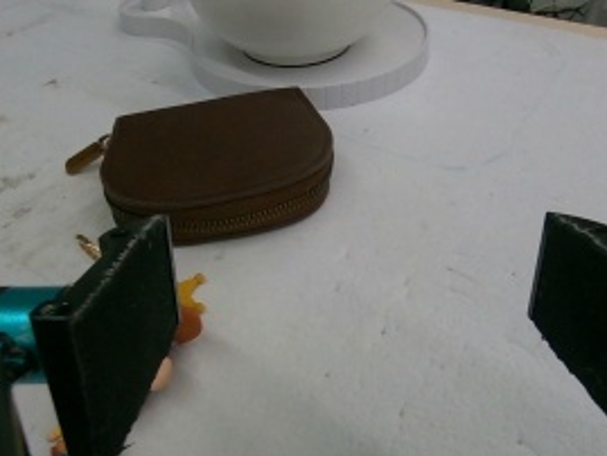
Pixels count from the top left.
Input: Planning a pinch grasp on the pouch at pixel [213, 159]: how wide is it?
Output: 100 millimeters.
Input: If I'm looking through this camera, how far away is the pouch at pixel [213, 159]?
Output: 217 millimeters.
